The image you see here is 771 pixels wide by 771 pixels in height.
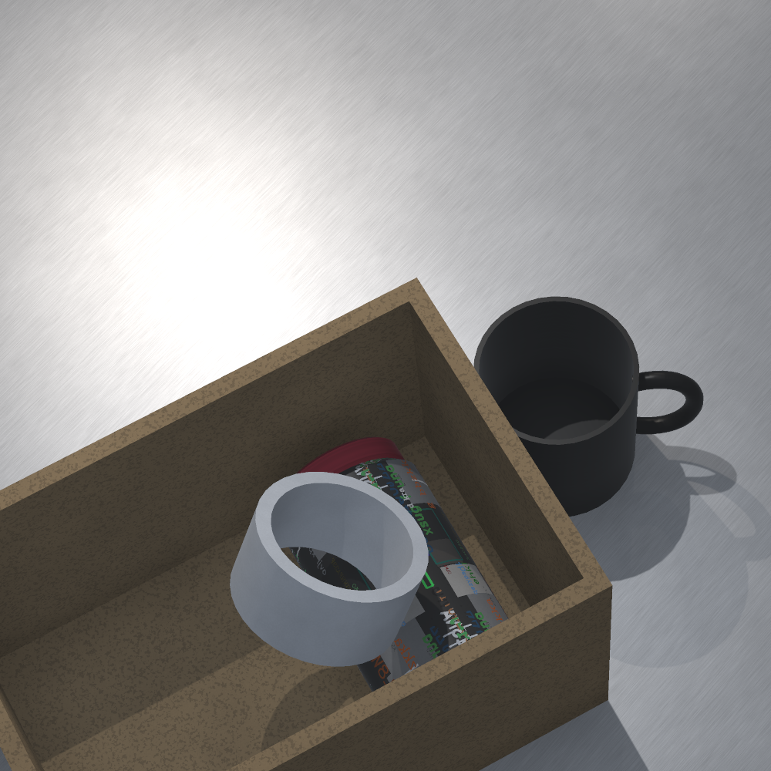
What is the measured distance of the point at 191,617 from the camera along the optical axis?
4.858 feet

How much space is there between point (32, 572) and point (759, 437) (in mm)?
423

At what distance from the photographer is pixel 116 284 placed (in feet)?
5.190

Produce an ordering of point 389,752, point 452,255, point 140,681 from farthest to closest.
point 452,255, point 140,681, point 389,752

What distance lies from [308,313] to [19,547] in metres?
0.269

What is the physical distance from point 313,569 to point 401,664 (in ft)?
0.263

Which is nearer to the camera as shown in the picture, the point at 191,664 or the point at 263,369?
the point at 263,369

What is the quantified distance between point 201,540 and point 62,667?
4.12 inches

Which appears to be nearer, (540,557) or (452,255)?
(540,557)

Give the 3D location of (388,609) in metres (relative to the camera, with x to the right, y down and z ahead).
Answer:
(0.001, 0.112, 1.319)

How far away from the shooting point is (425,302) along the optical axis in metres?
1.371

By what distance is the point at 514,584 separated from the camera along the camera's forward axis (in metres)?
1.477

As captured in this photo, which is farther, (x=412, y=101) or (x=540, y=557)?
(x=412, y=101)

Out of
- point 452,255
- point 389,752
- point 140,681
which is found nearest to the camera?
point 389,752

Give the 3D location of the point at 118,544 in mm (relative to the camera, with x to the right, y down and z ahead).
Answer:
(-146, 87, 1435)

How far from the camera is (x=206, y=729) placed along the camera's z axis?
1.451m

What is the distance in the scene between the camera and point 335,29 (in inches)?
65.06

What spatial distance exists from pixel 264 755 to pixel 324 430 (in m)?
0.238

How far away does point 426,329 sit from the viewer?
1.364 meters

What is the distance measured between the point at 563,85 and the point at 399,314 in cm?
30.4

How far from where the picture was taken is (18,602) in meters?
1.431

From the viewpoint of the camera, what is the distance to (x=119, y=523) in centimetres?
141.4

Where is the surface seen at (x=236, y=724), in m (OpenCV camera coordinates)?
(-0.082, 0.187, 1.451)
